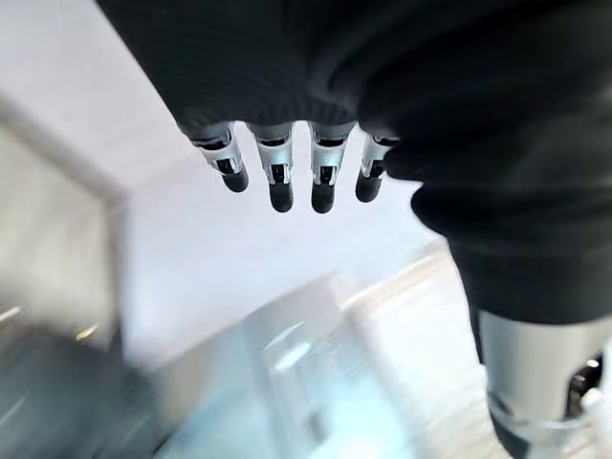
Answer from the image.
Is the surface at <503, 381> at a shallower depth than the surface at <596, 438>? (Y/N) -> Y.
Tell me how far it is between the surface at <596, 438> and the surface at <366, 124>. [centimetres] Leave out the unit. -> 34.2
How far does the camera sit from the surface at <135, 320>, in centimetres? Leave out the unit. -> 93.9
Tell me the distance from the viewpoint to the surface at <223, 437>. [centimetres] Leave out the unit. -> 32.8
